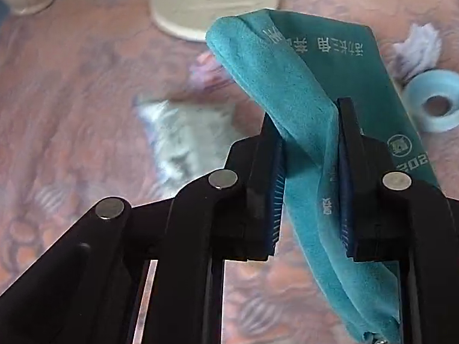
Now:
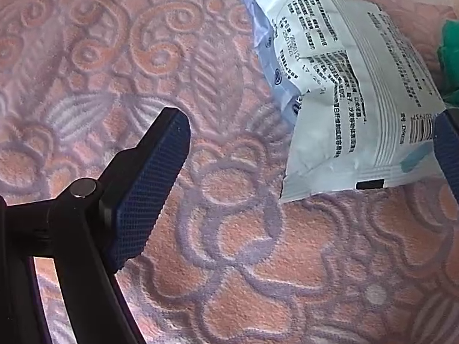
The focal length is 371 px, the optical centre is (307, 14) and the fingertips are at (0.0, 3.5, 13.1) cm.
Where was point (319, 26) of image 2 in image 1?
[175, 137]
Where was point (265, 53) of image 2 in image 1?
[152, 151]
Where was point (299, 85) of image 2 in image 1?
[166, 175]
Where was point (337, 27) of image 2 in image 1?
[186, 137]
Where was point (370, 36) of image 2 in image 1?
[205, 141]
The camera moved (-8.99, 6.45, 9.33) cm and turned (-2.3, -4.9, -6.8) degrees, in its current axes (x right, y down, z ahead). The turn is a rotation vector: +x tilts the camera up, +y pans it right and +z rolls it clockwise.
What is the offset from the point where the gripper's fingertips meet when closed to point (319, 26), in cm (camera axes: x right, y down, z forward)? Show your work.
In image 1: (175, 137)
Lens distortion: too large to triangulate
Depth by eye: about 16.7 cm
Right of the camera = (x - centre x) * depth / focal length = (319 - 307) * 16.7 / 371 = 0.5 cm
Down from the camera = (y - centre y) * depth / focal length = (26 - 14) * 16.7 / 371 = 0.5 cm
From the fingertips = (right, down, depth) - fingertips = (0.5, 0.5, 16.7) - (0.0, 3.5, 13.1) = (0.5, -3.0, 3.6) cm
Between the fingers? no
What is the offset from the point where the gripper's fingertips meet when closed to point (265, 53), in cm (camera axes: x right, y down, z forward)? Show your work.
In image 1: (152, 151)
Lens distortion: too large to triangulate
Depth by eye: about 18.1 cm
Right of the camera = (x - centre x) * depth / focal length = (265 - 307) * 18.1 / 371 = -2.0 cm
Down from the camera = (y - centre y) * depth / focal length = (53 - 14) * 18.1 / 371 = 1.9 cm
From the fingertips = (right, down, depth) - fingertips = (-2.0, 1.9, 18.1) - (0.0, 3.5, 13.1) = (-2.0, -1.6, 5.0) cm
Between the fingers? no
